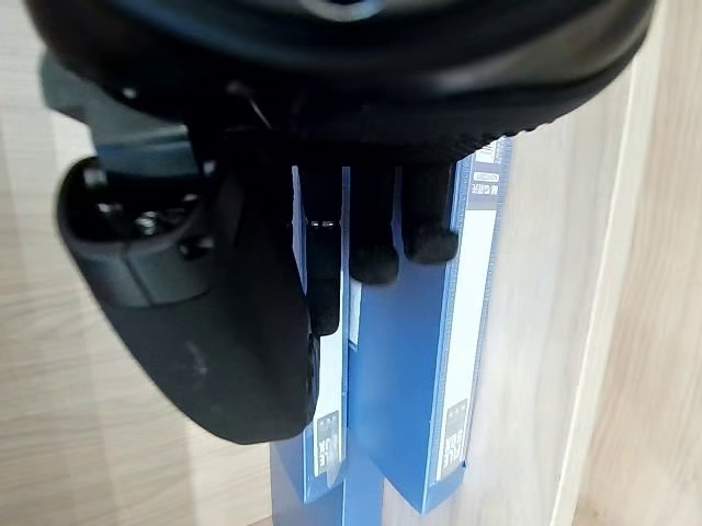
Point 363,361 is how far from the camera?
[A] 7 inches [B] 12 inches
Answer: A
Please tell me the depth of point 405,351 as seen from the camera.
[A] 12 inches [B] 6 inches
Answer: B
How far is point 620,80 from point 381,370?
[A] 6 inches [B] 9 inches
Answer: A
